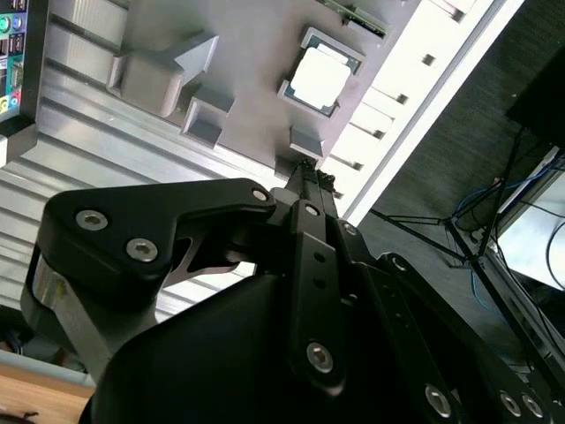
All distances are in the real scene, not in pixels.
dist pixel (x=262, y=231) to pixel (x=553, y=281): 6 feet
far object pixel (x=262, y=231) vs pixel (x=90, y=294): pixel (x=262, y=231)
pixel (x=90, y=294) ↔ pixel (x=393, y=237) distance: 5 feet
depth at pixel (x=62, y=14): 1 foot
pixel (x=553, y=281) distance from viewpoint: 5 feet
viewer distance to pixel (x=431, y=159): 4 feet
